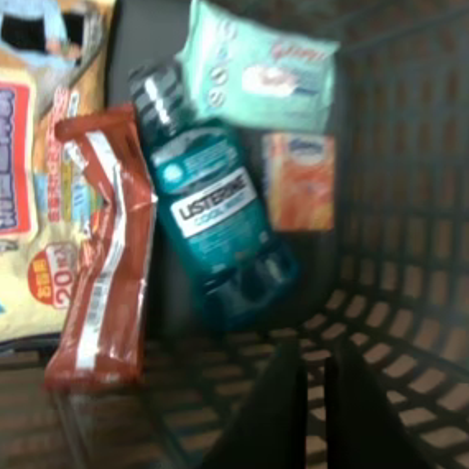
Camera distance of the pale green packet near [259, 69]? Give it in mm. Approx. 390 millimeters.
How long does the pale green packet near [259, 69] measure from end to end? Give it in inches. Approx. 4.8 inches.
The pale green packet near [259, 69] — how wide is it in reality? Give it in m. Approx. 0.073 meters.
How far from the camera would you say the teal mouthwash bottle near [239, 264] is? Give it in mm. Approx. 369 millimeters.
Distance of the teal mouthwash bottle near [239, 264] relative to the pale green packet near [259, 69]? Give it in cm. Approx. 14.0 centimeters.
